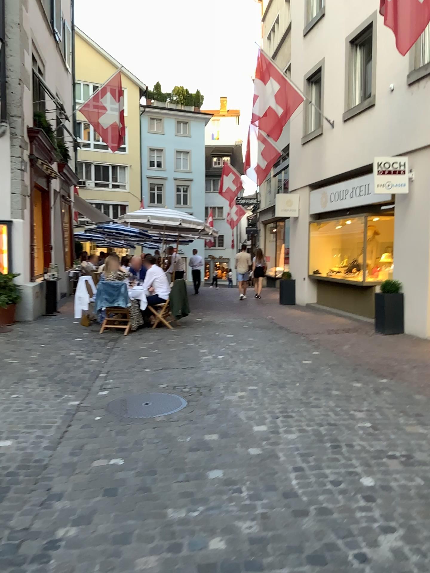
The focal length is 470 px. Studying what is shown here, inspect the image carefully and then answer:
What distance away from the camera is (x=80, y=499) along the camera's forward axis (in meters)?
2.65

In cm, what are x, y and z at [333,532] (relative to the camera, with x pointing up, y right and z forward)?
(-124, 58, 232)

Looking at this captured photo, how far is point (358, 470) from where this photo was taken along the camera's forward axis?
3000mm

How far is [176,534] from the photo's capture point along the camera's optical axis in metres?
2.31

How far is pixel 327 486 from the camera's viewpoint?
279cm

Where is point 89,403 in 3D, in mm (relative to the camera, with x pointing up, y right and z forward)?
(-1099, -1114, 4246)

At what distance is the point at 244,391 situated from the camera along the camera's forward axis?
4.60 meters

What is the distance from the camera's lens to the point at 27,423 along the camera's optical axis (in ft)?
12.3

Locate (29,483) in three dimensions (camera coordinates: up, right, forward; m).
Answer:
(-1.21, -1.10, 2.82)

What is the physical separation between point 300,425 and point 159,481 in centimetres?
137

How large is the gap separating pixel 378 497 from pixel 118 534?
143cm

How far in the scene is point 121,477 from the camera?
290 centimetres

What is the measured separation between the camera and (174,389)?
4660 millimetres

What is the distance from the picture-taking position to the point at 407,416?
4055 mm

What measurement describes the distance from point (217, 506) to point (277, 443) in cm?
95
